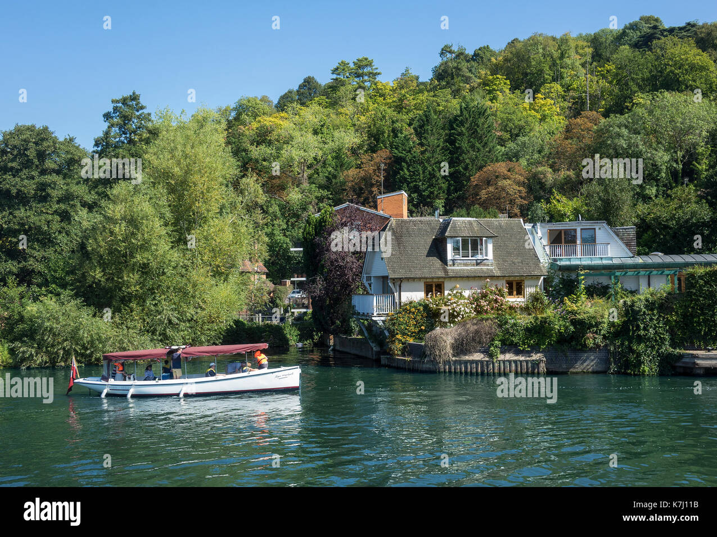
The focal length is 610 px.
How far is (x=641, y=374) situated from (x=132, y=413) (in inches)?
1039

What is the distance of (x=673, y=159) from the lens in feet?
202

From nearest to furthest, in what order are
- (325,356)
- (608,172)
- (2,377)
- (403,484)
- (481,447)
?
(403,484) < (481,447) < (2,377) < (325,356) < (608,172)

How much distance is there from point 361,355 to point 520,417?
2222 cm

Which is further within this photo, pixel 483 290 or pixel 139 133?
pixel 139 133

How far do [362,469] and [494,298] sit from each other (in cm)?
2324

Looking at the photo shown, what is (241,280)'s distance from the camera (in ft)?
168

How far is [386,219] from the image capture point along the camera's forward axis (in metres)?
53.2

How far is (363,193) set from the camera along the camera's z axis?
7637 cm

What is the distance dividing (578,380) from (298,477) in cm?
2030

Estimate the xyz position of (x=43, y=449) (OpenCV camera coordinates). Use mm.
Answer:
(-10787, 6193, 20858)

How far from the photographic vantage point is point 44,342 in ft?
138

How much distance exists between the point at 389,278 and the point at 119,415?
21136mm

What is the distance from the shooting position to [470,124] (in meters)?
73.6

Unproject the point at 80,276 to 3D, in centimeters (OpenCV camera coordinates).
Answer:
(-2089, 57, 4568)

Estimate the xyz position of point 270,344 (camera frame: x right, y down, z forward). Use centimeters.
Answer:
(-766, 661, 5310)

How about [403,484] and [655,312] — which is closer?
[403,484]

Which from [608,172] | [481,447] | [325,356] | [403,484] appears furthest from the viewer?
[608,172]

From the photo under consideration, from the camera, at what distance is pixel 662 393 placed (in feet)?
92.1

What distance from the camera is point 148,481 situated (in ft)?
55.4

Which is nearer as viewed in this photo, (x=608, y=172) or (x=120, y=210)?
(x=120, y=210)

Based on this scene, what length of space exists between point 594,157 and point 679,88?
25413mm
